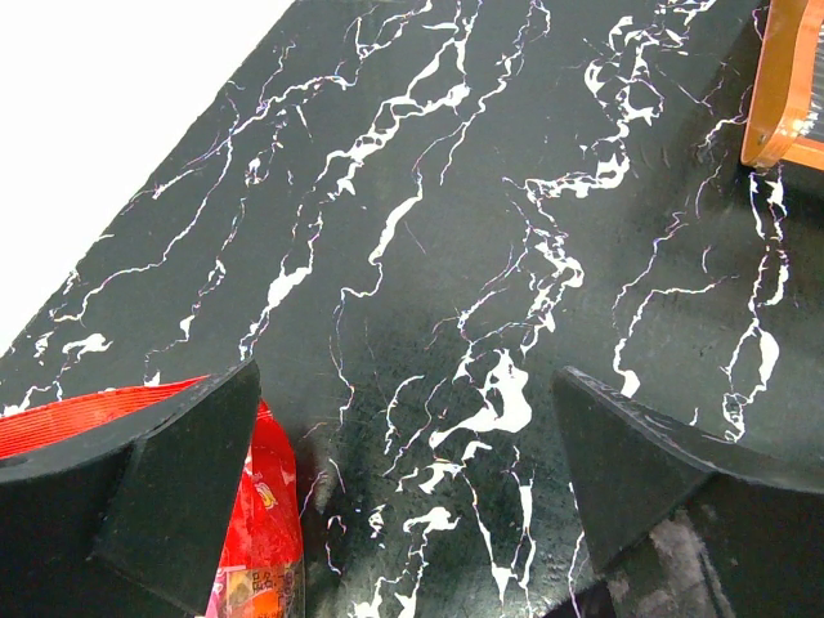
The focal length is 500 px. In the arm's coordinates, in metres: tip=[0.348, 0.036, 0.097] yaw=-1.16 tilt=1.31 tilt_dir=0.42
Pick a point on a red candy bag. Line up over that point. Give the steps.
Red candy bag: at (259, 582)
Spot straight below the gripper: (412, 439)
Gap right in the image ≈ -0.048 m
Gap up in the image ≈ -0.057 m
Image right, in the arm's axes = (cos(yaw), sin(yaw)) = (cos(-1.16), sin(-1.16)) = (0.399, -0.917)
Image up, in the arm's axes = (-sin(yaw), cos(yaw)) = (0.917, 0.399)
Move = gap right · image right + gap up · image up = -0.048 · (0.399, -0.917) + (-0.057) · (0.917, 0.399) = (-0.071, 0.021) m
Target = tip + move = (0.348, 0.036) + (-0.071, 0.021) = (0.277, 0.057) m
Length of the move = √((-0.071)² + 0.021²) = 0.074 m
Lined up before moving (within 0.02 m)? 0.074 ≥ 0.02, so no
